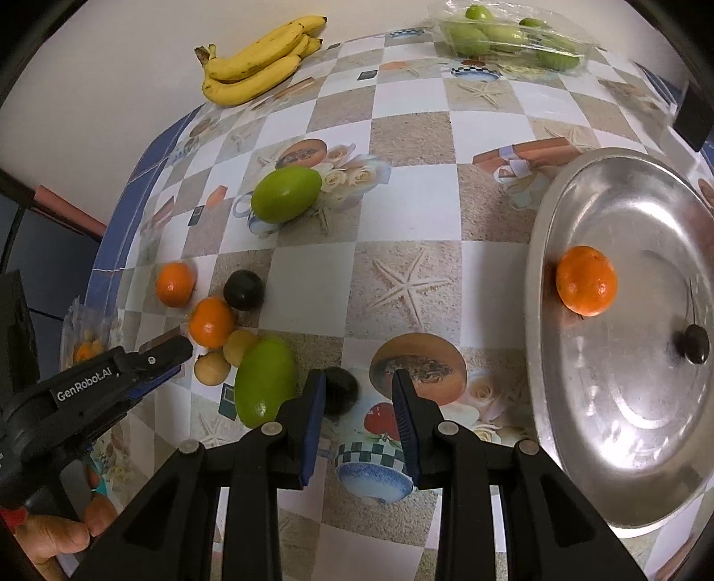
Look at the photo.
Operator: Range to pixel (x=213, y=252)?
A: 17.3 inches B: 8.7 inches
Robot: B
Operator: Need the farther of pixel (x=197, y=205) and pixel (x=384, y=261) from the camera.
A: pixel (x=197, y=205) B: pixel (x=384, y=261)
Robot: A
Operator: What's the as-the-crow-flies distance from pixel (x=213, y=252) to pixel (x=281, y=162)?
A: 4.1 inches B: 2.1 inches
Robot: A
Operator: camera distance: pixel (x=281, y=162) less than pixel (x=260, y=343)?
A: Yes B: No
Robot: B
Operator: distance camera pixel (x=161, y=190)
A: 12.3 inches B: 4.9 inches C: 19.6 inches D: 7.8 inches
Robot: A
Operator: distance camera pixel (x=246, y=194)
A: 5.1 inches B: 8.8 inches
Robot: B
